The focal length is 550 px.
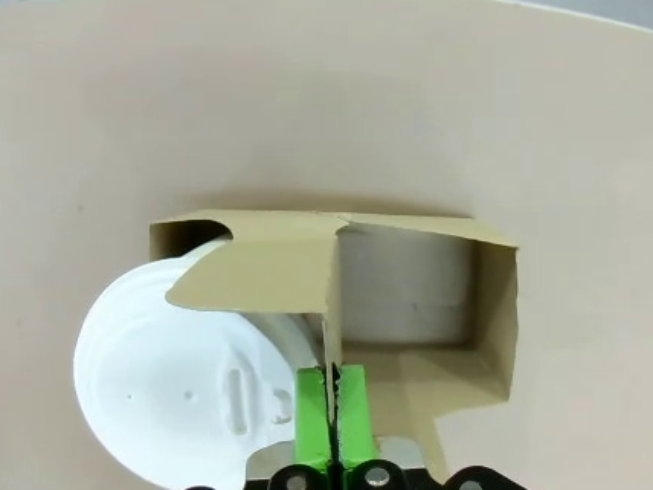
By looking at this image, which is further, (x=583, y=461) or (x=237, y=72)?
(x=583, y=461)

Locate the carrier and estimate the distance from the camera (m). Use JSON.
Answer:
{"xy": [496, 332], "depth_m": 0.330}

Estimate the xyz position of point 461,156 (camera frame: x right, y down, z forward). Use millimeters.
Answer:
(86, -57, 344)

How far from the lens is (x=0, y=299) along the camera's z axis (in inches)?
13.92

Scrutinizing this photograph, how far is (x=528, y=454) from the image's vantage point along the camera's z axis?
0.37m

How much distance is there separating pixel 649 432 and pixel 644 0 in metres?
1.20

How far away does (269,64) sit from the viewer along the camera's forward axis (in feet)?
1.10

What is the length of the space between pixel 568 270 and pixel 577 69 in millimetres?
137

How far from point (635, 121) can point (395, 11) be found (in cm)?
18.2

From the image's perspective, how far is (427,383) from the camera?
0.33 m

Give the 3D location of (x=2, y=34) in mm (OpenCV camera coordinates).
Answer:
(-230, -155, 331)

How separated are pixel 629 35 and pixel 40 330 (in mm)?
469

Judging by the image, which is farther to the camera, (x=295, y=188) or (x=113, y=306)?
(x=295, y=188)

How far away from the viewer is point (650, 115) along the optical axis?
340mm

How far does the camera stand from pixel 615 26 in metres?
0.33

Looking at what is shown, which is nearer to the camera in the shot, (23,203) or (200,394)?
(200,394)

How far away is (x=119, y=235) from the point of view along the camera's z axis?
349 mm

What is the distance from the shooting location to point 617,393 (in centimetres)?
36.3

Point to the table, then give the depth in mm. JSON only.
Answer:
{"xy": [270, 96], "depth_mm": 339}
